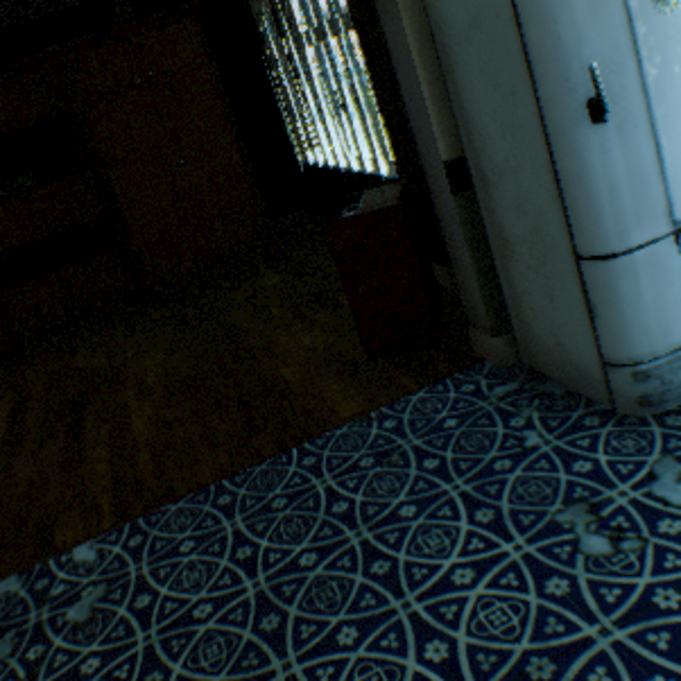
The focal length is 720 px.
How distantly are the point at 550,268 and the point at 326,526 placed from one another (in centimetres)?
145

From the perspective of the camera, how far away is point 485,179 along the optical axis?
3.39 m

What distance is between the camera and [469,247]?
3670mm

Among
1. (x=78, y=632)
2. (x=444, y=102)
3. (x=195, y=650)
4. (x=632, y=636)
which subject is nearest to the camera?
(x=632, y=636)

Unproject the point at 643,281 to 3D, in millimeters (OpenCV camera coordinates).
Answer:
(1179, -258, 2977)

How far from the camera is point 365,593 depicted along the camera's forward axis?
108 inches

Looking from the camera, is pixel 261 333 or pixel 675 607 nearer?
pixel 675 607

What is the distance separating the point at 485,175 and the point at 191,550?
2134mm

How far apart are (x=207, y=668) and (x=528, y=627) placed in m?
1.07

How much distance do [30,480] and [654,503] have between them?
333 centimetres

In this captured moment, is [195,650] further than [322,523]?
No

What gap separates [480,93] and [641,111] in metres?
0.65

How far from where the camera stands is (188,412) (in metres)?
4.52

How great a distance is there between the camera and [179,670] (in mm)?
2656

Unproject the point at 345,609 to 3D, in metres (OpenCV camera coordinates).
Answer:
(0.00, 0.91, 2.70)

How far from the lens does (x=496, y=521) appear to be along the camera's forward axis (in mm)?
2882

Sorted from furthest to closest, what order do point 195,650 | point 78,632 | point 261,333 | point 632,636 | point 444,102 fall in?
point 261,333 > point 444,102 > point 78,632 > point 195,650 > point 632,636

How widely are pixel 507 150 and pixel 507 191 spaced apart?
213mm

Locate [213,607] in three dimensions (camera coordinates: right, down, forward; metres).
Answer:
(-0.50, 0.98, 2.89)

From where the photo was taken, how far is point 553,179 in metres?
2.91

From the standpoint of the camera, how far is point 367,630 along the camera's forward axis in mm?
2588

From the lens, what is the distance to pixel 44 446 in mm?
4701
